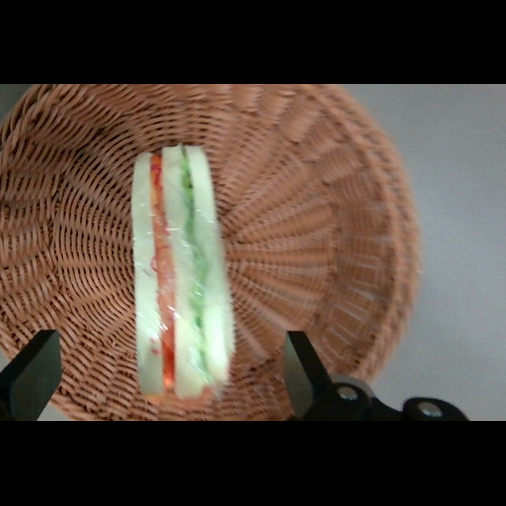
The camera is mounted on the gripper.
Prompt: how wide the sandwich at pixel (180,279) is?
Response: 2.0 inches.

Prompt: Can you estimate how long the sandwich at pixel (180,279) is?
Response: 5.9 inches.

